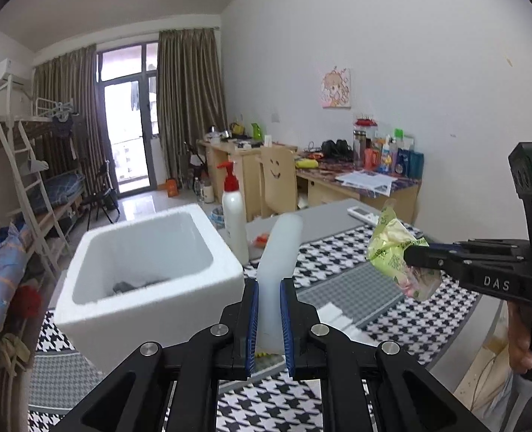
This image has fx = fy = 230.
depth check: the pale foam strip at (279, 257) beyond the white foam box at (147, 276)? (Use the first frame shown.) No
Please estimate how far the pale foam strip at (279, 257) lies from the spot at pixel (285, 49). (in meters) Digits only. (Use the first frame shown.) 2.37
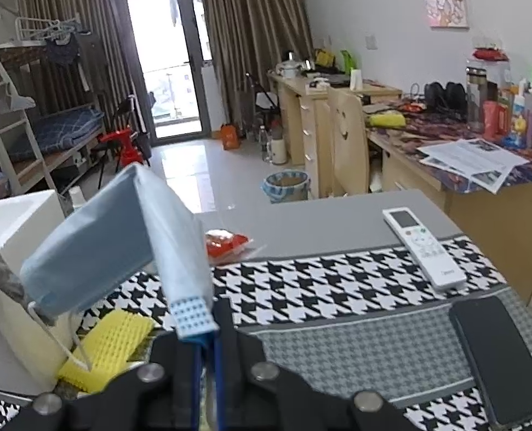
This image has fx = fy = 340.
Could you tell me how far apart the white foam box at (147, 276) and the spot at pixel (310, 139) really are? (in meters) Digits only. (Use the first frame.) 1.86
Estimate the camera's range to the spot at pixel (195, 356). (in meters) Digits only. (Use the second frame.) 0.08
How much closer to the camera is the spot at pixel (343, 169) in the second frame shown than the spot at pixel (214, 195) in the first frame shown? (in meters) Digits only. 1.57
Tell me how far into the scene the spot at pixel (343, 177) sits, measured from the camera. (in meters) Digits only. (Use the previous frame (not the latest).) 1.03
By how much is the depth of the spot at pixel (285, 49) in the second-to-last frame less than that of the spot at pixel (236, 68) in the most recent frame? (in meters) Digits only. 1.67
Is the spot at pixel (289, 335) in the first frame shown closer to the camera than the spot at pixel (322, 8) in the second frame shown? Yes
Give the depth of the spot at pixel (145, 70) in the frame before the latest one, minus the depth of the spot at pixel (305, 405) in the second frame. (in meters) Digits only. 2.79
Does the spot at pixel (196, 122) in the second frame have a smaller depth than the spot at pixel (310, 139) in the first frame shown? No
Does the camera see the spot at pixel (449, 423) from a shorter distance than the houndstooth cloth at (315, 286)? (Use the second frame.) Yes
